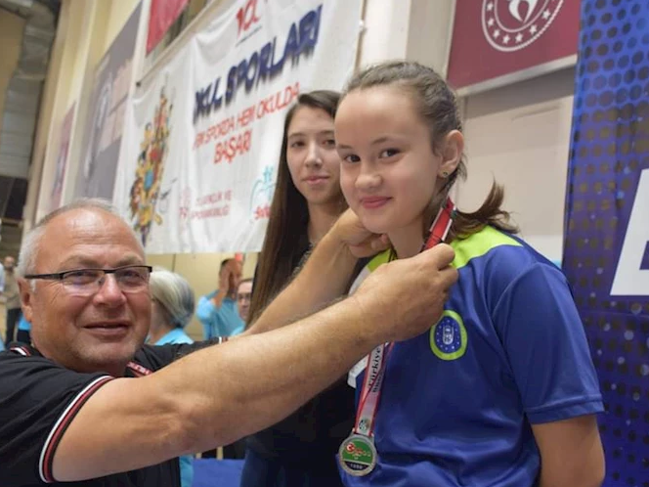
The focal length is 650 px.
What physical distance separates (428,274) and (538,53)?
5.12 ft

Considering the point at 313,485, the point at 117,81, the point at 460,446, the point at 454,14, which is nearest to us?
the point at 460,446

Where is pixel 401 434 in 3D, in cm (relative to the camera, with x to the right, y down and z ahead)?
(12, 30, 101)

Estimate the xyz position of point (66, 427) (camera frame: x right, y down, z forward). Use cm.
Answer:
(-38, 27, 95)

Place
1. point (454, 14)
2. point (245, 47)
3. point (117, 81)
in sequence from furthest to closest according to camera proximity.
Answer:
point (117, 81), point (245, 47), point (454, 14)

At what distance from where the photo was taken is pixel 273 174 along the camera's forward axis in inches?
146

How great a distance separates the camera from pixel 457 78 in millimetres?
2687

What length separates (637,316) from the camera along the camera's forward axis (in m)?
1.44

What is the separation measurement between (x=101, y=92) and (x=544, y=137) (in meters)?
9.40

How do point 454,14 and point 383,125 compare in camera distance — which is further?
point 454,14

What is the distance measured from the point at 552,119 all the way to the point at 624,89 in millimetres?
783

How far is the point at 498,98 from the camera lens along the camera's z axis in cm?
256

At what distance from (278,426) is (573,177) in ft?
3.08

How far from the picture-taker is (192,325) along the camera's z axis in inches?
311

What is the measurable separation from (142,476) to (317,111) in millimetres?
1062

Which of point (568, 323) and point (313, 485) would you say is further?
point (313, 485)

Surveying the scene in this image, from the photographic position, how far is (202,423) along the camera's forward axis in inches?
36.0

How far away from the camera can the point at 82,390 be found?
99 cm

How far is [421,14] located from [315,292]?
1.79m

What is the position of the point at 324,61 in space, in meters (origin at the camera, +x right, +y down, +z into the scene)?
(0.00, -0.94, 3.38)

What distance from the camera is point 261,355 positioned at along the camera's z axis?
930mm

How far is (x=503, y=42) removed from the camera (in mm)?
2444
